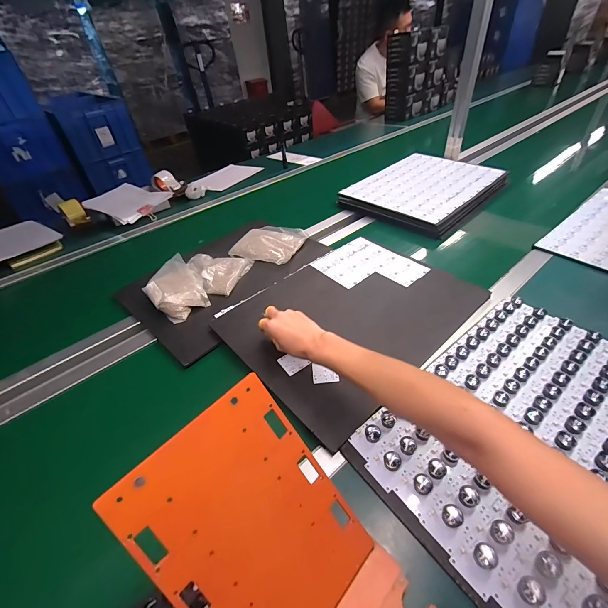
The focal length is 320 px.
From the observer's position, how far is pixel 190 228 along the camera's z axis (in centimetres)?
121.6

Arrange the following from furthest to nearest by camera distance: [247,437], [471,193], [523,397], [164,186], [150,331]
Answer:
[164,186] > [471,193] > [150,331] > [523,397] > [247,437]

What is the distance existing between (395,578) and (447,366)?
0.314 metres

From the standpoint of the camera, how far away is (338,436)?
1.554ft

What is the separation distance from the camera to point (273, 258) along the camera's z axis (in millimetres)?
825

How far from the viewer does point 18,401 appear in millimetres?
579

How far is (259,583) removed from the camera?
285mm

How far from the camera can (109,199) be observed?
3.853 feet

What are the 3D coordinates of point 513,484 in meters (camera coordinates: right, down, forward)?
(0.188, 0.162, 0.284)

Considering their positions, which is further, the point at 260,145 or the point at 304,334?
the point at 260,145

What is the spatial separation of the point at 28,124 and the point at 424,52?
7.023 feet

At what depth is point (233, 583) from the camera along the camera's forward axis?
274 mm

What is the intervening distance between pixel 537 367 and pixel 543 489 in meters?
0.322

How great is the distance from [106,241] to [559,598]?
4.222 feet

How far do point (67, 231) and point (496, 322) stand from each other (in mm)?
1245

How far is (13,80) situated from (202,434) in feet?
7.391

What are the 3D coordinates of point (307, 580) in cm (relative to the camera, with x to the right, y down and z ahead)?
(0.3, 26.6, 30.5)

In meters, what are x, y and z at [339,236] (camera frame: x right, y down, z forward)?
(0.114, -0.218, 1.016)

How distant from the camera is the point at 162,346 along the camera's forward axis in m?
0.648

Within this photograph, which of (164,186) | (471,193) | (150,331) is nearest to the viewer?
(150,331)

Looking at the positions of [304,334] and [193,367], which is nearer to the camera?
[304,334]

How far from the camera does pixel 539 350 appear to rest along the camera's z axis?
1.764 feet

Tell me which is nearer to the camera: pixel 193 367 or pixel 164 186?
pixel 193 367
